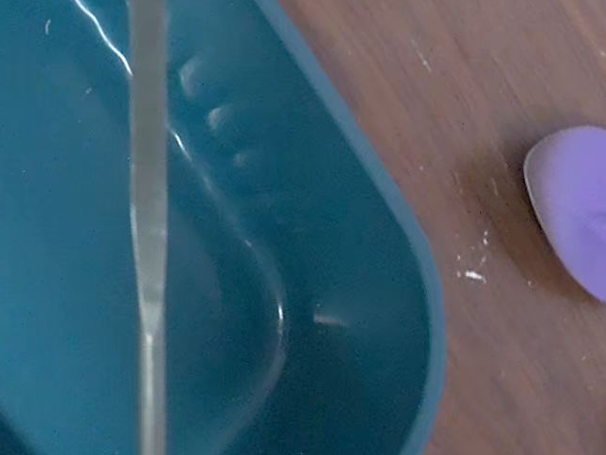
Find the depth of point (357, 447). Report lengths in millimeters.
207 millimeters

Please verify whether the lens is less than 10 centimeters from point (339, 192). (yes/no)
no

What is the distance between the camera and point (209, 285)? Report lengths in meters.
0.234 meters

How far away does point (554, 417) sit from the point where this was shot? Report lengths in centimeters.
33.8 centimeters

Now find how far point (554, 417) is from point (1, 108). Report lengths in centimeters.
27.5 centimeters

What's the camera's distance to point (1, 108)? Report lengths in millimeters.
197 millimeters

